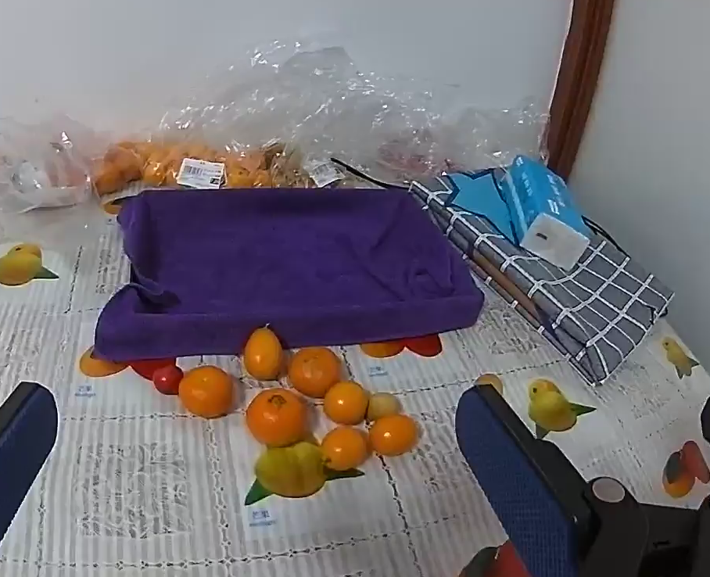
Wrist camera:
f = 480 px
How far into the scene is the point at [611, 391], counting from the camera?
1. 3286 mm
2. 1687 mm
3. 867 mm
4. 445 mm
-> 4
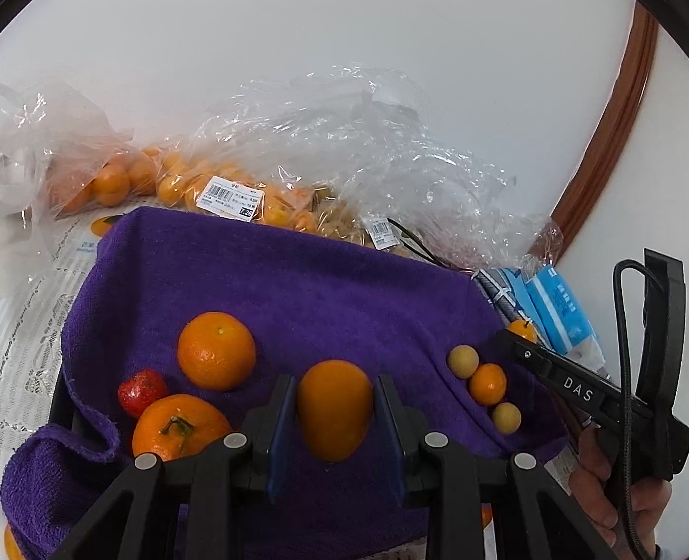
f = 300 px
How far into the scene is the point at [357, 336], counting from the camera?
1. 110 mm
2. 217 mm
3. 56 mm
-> 2
